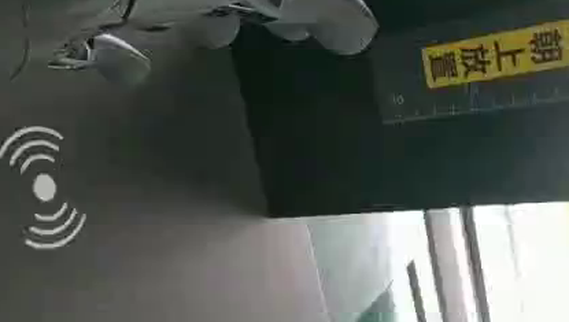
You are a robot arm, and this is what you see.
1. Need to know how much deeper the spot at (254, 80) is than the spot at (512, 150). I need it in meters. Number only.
0.074
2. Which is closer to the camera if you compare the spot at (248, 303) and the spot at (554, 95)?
spot at (554, 95)
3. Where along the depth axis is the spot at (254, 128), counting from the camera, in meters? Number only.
0.406
